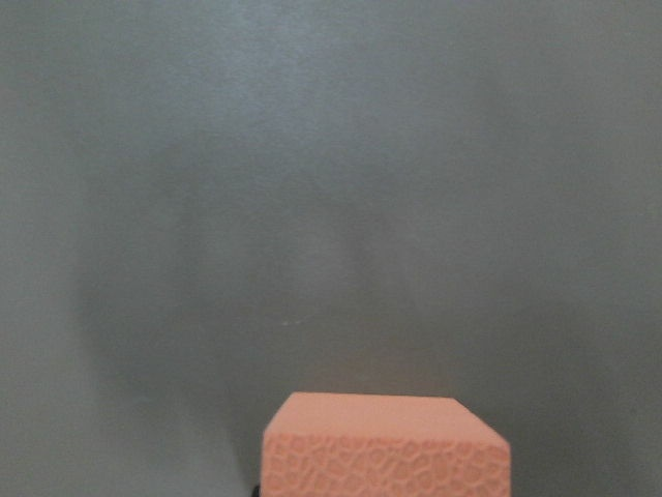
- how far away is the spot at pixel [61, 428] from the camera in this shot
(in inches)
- roughly 7.1 in
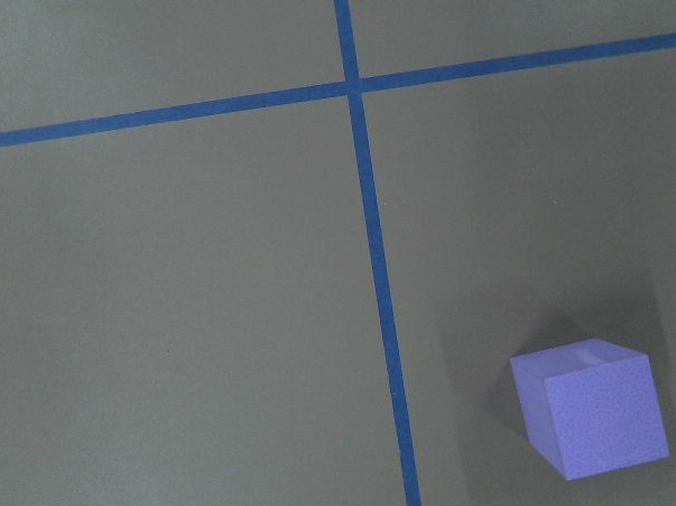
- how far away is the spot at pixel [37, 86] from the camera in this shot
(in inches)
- roughly 14.3 in
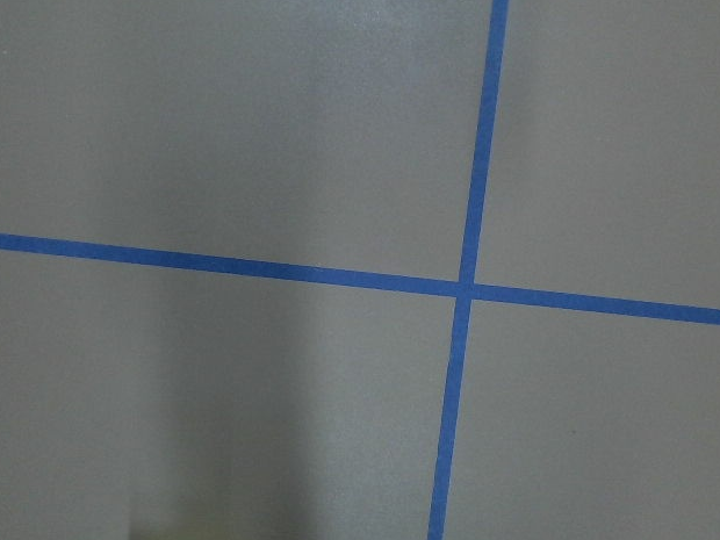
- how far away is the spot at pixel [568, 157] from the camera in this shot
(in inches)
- roughly 13.2 in
